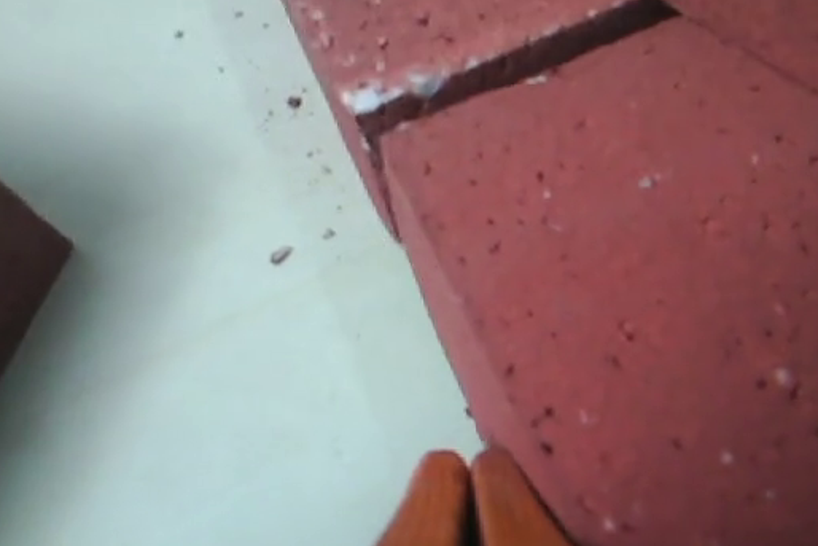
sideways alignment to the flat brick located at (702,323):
30 millimeters to the right
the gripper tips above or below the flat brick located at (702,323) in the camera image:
below
